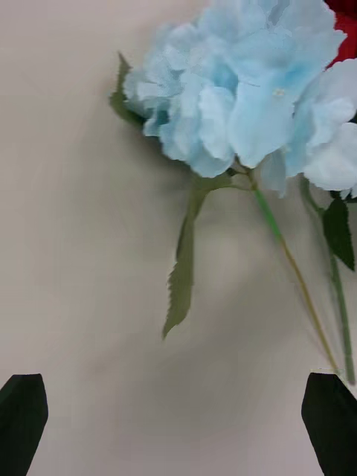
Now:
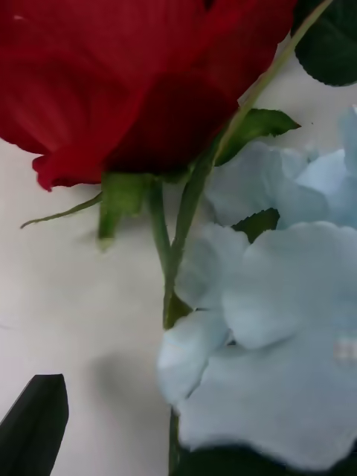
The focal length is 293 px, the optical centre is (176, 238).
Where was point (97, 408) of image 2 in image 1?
[261, 241]
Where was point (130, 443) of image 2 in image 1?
[274, 262]
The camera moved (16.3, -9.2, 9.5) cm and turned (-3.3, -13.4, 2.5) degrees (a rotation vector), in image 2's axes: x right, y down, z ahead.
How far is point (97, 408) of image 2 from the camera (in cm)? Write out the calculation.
Same point in image 1: (261, 241)
Lens distortion: small
Without the rotation = (261, 241) rotated by (3.3, 13.4, -2.5) degrees = (342, 218)
Shift in x = 342 - 97 = 245 px
Pixels from centre = 342 - 176 = 166 px
Depth = (focal length * move right - pixels from centre * move ahead) / shift = (293 * 16.3 - 166 * 9.5) / 245 = (4775.9 - 1577) / 245 = 3198.9 / 245 = 13.1 cm
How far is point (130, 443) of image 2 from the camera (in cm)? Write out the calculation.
Same point in image 1: (274, 262)
Lens distortion: too large to triangulate
Depth ≈ 13.2 cm
